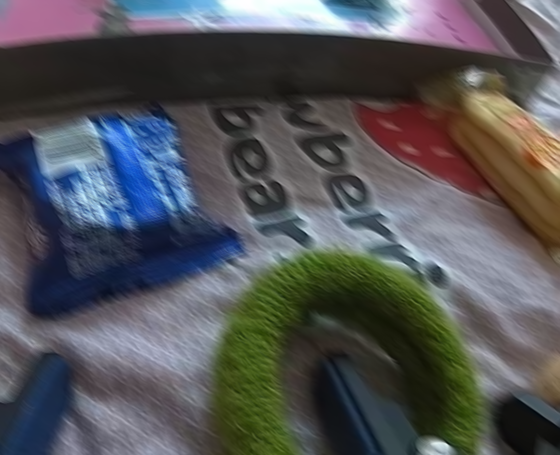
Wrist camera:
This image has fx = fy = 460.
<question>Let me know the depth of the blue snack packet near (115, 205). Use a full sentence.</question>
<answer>The image puts the blue snack packet near (115, 205) at a depth of 129 millimeters.</answer>
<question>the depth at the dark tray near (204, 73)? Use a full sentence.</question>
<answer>The camera sees the dark tray near (204, 73) at a depth of 177 millimeters.</answer>
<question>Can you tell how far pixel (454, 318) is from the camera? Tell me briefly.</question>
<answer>Along the camera's viewing axis, pixel (454, 318) is 143 millimeters out.</answer>
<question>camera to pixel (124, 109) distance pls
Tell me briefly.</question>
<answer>Pixel (124, 109) lies at roughly 177 millimeters from the camera.</answer>
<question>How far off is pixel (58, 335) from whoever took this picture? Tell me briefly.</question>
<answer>Pixel (58, 335) lies at roughly 116 millimeters from the camera.</answer>
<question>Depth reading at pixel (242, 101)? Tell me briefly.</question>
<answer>The z-distance from the camera to pixel (242, 101) is 194 millimeters.</answer>
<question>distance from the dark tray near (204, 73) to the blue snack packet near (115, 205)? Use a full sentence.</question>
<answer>The distance from the dark tray near (204, 73) to the blue snack packet near (115, 205) is 76 millimeters.</answer>
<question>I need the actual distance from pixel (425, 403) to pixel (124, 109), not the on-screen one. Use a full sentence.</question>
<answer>The real-world distance between pixel (425, 403) and pixel (124, 109) is approximately 155 millimeters.</answer>
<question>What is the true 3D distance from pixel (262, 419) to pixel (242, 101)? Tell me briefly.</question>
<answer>From pixel (262, 419) to pixel (242, 101) it is 137 millimeters.</answer>
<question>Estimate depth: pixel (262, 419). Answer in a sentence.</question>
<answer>The distance between the camera and pixel (262, 419) comes out to 98 millimeters.</answer>
